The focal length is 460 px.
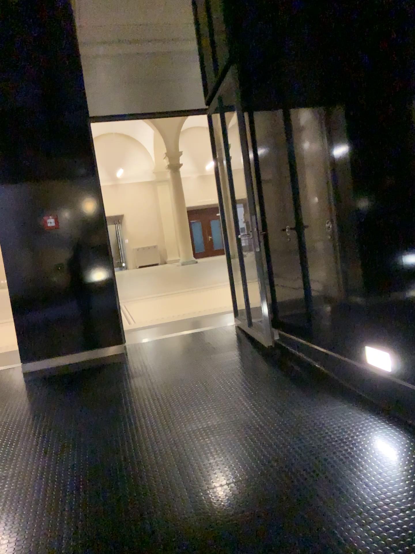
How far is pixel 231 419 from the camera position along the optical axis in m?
3.02

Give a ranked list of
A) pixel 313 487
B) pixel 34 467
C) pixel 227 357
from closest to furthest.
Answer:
pixel 313 487, pixel 34 467, pixel 227 357

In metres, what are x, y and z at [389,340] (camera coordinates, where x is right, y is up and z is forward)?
(1.14, -0.43, 2.87)

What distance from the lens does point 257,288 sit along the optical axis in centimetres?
459

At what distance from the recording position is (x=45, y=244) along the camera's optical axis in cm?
464

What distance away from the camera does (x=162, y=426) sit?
10.0 ft

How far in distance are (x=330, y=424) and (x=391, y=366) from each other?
522mm

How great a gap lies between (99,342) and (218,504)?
9.56 ft

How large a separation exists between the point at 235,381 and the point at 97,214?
89.9 inches

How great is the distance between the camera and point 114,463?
267 cm

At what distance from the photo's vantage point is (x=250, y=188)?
161 inches

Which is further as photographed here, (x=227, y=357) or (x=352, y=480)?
(x=227, y=357)

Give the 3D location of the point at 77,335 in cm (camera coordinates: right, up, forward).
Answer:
(-137, -68, 488)

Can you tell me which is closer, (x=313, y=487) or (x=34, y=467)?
(x=313, y=487)

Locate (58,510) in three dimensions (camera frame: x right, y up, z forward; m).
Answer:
(-0.74, -1.19, 2.29)

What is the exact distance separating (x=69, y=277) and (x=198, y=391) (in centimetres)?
205

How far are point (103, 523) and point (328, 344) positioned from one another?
216 cm

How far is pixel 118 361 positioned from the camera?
14.5 feet

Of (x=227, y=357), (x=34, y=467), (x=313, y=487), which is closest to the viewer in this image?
(x=313, y=487)

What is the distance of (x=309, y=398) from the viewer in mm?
3256

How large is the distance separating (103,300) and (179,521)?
309 cm

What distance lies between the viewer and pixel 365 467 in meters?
2.34
